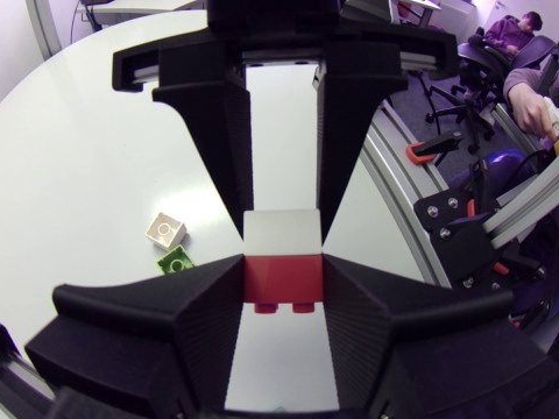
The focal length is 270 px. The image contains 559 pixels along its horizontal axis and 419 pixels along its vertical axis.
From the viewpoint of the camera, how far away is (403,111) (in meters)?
1.55

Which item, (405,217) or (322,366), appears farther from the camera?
(405,217)

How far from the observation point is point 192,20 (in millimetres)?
546

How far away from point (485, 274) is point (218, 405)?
0.921 ft

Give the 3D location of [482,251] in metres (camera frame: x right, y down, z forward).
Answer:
(0.192, 0.045, 0.194)

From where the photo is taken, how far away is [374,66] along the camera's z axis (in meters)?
0.08

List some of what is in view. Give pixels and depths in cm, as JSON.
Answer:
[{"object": "red brick", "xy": [283, 277], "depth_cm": 10.7}]

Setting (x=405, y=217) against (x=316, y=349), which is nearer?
(x=316, y=349)

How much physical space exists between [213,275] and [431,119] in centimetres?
190.4

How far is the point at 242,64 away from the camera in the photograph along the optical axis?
0.10 m

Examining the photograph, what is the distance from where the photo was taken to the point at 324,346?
230mm

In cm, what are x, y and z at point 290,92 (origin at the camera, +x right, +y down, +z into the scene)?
(1.8, -19.1, 40.3)

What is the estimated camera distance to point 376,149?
0.31 m

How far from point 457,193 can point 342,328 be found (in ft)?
0.96

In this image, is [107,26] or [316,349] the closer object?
[316,349]

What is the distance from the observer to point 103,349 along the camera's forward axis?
0.113 ft

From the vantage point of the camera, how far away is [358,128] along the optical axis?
9.0 centimetres
